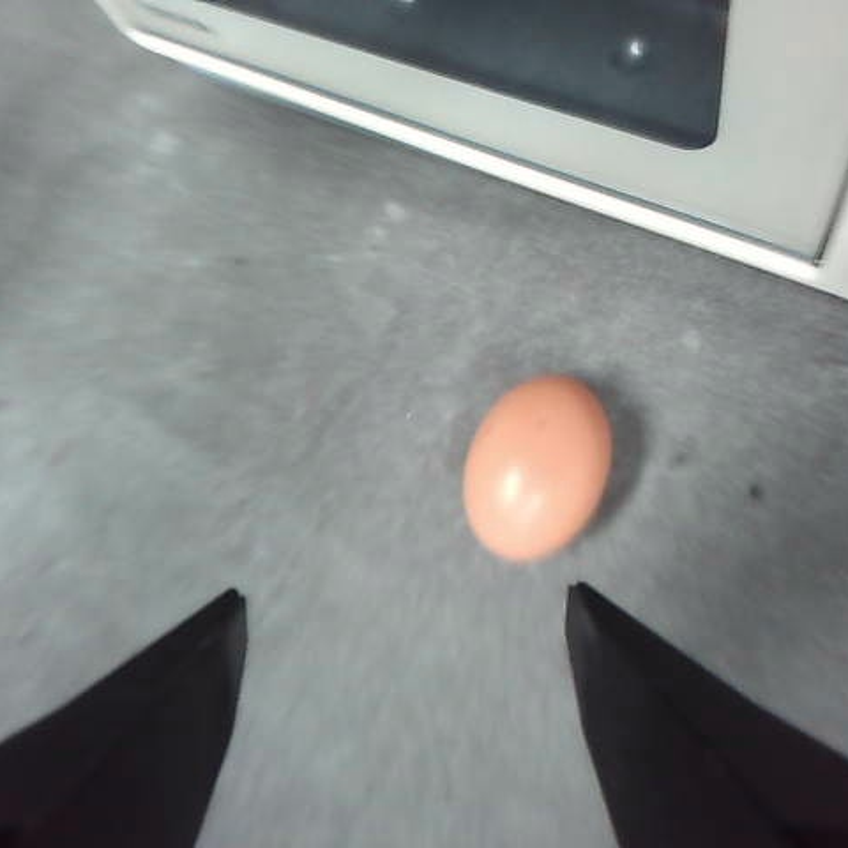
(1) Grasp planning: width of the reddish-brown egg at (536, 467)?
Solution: Roughly 4.5 cm
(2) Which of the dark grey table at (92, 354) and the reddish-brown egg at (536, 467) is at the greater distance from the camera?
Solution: The dark grey table
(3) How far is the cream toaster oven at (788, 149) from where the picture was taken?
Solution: Roughly 19.4 cm
